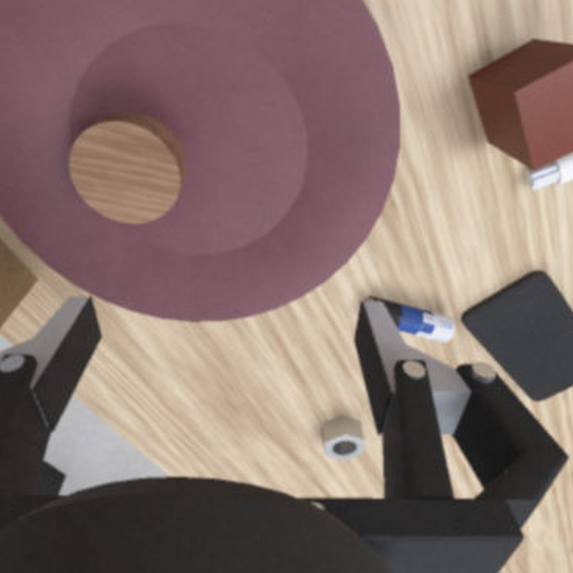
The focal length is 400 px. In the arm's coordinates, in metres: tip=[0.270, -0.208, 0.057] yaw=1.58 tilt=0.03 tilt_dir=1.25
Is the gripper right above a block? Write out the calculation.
Block: at (542, 101)
Spot straight below the gripper: (243, 148)
Offset right in the image ≈ 0.144 m
Offset up in the image ≈ 0.040 m
Image right, in the arm's axes = (cos(yaw), sin(yaw)) = (cos(1.58), sin(1.58)) = (-0.009, 1.000)
Image up, in the arm's axes = (-sin(yaw), cos(yaw)) = (-1.000, -0.009)
Move = offset right · image right + offset up · image up = 0.144 · (-0.009, 1.000) + 0.040 · (-1.000, -0.009) = (-0.041, 0.144) m
New position = tip + move = (0.270, -0.208) + (-0.041, 0.144) = (0.229, -0.064) m
Length of the move = √((-0.041)² + 0.144²) = 0.150 m
Lined up (within 0.02 m)? 0.150 ≥ 0.02, so no
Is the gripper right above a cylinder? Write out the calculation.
Cylinder: at (128, 167)
Spot straight below the gripper: (243, 148)
Offset right in the image ≈ -0.063 m
Offset up in the image ≈ -0.005 m
Image right, in the arm's axes = (cos(yaw), sin(yaw)) = (cos(1.58), sin(1.58)) = (-0.009, 1.000)
Image up, in the arm's axes = (-sin(yaw), cos(yaw)) = (-1.000, -0.009)
Move = offset right · image right + offset up · image up = -0.063 · (-0.009, 1.000) + (-0.005) · (-1.000, -0.009) = (0.006, -0.063) m
New position = tip + move = (0.270, -0.208) + (0.006, -0.063) = (0.276, -0.271) m
Length of the move = √(0.006² + (-0.063)²) = 0.063 m
Lined up (within 0.02 m)? 0.063 ≥ 0.02, so no
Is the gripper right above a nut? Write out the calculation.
Nut: at (343, 432)
Spot straight below the gripper: (243, 148)
Offset right in the image ≈ 0.094 m
Offset up in the image ≈ -0.269 m
Image right, in the arm's axes = (cos(yaw), sin(yaw)) = (cos(1.58), sin(1.58)) = (-0.009, 1.000)
Image up, in the arm's axes = (-sin(yaw), cos(yaw)) = (-1.000, -0.009)
Move = offset right · image right + offset up · image up = 0.094 · (-0.009, 1.000) + (-0.269) · (-1.000, -0.009) = (0.268, 0.096) m
New position = tip + move = (0.270, -0.208) + (0.268, 0.096) = (0.538, -0.112) m
Length of the move = √(0.268² + 0.096²) = 0.285 m
Lined up (within 0.02 m)? 0.285 ≥ 0.02, so no
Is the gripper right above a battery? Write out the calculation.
Battery: at (418, 321)
Spot straight below the gripper: (243, 148)
Offset right in the image ≈ 0.133 m
Offset up in the image ≈ -0.127 m
Image right, in the arm's axes = (cos(yaw), sin(yaw)) = (cos(1.58), sin(1.58)) = (-0.009, 1.000)
Image up, in the arm's axes = (-sin(yaw), cos(yaw)) = (-1.000, -0.009)
Move = offset right · image right + offset up · image up = 0.133 · (-0.009, 1.000) + (-0.127) · (-1.000, -0.009) = (0.126, 0.134) m
New position = tip + move = (0.270, -0.208) + (0.126, 0.134) = (0.396, -0.074) m
Length of the move = √(0.126² + 0.134²) = 0.184 m
Lined up (within 0.02 m)? 0.184 ≥ 0.02, so no
